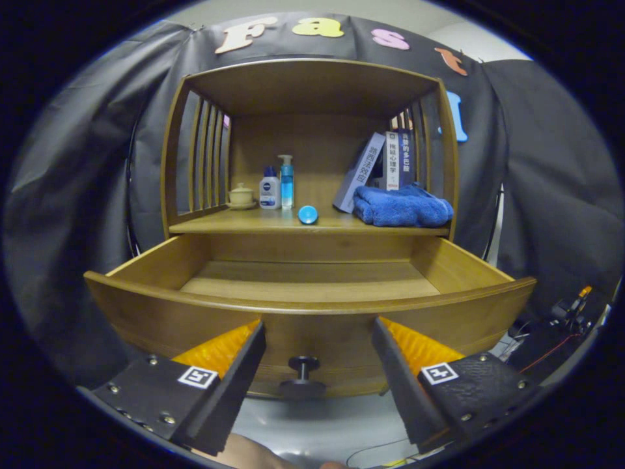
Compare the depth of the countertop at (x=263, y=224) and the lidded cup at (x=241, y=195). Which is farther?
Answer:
The lidded cup.
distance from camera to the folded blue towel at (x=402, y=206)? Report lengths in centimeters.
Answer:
33.5 cm.
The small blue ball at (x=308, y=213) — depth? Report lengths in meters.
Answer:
0.354 m.
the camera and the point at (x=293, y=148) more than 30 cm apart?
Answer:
Yes.
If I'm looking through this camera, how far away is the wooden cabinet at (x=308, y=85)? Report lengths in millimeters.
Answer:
393 mm.
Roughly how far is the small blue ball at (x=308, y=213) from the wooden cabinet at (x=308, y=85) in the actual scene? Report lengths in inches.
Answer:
15.0 in.
